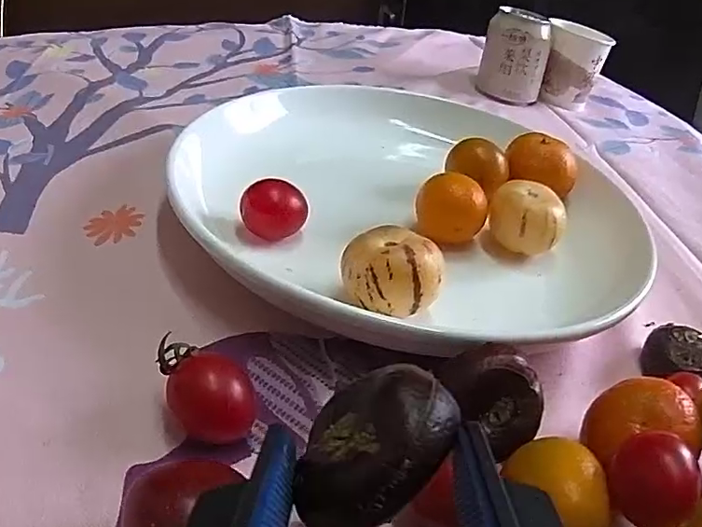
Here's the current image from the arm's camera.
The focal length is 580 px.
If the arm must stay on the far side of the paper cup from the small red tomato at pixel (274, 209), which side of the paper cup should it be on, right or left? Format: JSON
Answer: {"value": "right"}
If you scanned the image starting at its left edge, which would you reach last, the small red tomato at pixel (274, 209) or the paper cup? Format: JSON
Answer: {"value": "the paper cup"}
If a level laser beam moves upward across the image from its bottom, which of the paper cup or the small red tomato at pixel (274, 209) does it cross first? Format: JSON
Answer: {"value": "the small red tomato"}
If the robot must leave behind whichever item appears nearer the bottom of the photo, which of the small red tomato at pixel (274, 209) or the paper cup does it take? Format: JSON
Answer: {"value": "the paper cup"}
